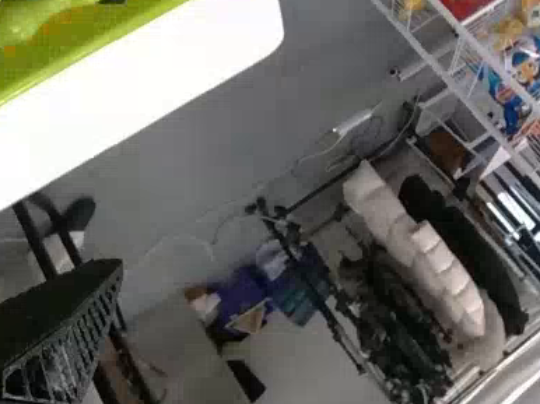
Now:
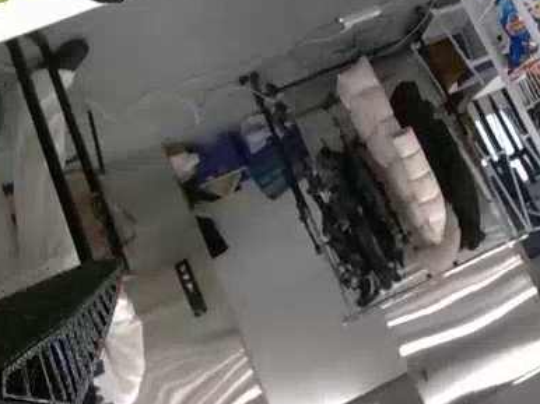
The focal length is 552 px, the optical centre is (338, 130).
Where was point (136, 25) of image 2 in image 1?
[139, 174]
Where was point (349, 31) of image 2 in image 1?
[344, 139]
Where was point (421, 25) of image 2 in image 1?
[412, 120]
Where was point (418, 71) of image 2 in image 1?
[420, 164]
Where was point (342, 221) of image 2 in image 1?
[378, 332]
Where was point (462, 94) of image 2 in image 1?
[468, 177]
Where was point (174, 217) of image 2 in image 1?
[204, 365]
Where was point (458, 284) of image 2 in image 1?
[515, 377]
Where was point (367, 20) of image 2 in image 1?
[360, 124]
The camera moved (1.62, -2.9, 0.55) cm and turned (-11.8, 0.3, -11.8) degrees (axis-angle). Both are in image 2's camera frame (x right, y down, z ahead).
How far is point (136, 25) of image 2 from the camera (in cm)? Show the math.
Same point in image 1: (139, 174)
Lens distortion: small
With the camera's turn undone = (139, 174) rotated by (11.8, -0.3, 11.8) degrees = (140, 18)
Disparity in y = 18 - 25 = -7 px, too small to triangulate
Depth by eye ~ 228.9 cm
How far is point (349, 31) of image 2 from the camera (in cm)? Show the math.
Same point in image 1: (344, 139)
Lens distortion: small
With the camera's turn undone = (344, 139) rotated by (11.8, -0.3, 11.8) degrees = (351, 26)
Disparity in y = 26 - 31 = -5 px, too small to triangulate
Depth by eye ~ 328.0 cm
